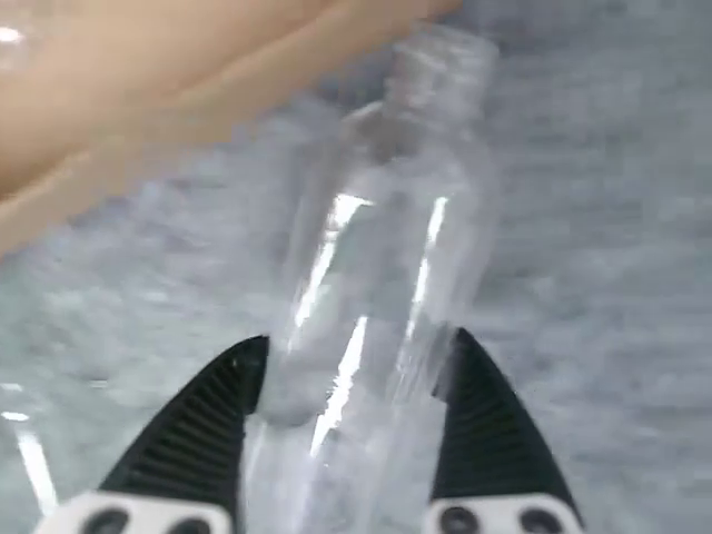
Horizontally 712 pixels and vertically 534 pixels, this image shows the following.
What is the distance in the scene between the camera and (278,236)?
135mm

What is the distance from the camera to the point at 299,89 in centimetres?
12.3

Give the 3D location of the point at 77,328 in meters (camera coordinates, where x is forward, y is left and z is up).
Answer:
(0.153, 0.088, -0.018)

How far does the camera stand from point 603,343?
0.133 metres

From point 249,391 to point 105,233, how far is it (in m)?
0.069

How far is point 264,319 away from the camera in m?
0.142

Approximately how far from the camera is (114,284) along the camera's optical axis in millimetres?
147

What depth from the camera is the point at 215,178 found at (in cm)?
13.3

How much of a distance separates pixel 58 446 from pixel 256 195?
0.113 meters

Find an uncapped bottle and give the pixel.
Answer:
(391, 223)

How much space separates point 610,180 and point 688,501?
3.93 inches

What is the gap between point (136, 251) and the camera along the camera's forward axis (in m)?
0.143

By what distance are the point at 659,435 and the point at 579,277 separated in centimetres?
5.3

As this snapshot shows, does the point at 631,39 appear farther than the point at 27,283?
No

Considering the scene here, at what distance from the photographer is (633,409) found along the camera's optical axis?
0.454ft

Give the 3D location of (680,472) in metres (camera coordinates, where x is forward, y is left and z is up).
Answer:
(0.143, -0.090, -0.058)
